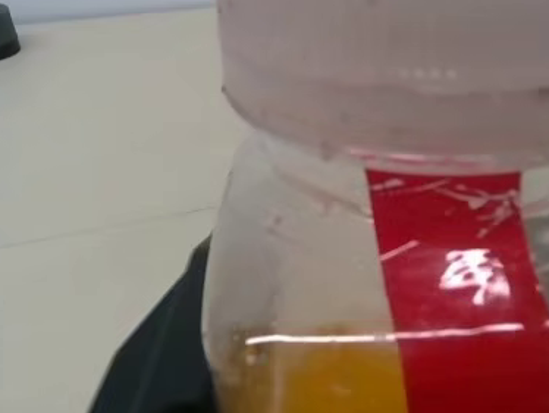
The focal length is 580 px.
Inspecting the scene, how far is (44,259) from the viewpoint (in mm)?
265

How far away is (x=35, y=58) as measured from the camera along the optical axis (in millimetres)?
490

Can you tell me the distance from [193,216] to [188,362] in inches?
8.39

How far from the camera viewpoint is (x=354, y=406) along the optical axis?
67 millimetres

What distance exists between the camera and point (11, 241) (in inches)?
10.94

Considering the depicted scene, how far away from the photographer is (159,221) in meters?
0.281

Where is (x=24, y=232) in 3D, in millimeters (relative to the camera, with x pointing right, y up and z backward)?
(-113, -12, -282)

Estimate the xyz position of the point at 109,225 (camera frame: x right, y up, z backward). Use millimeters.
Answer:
(-76, -9, -283)

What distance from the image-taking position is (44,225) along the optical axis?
0.287m

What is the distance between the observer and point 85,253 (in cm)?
26.6

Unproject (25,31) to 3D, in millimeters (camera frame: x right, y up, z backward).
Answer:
(-221, 157, -545)

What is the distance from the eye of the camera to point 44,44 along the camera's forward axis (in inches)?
20.18

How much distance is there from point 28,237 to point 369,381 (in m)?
0.245

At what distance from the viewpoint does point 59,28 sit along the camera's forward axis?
1.803 ft
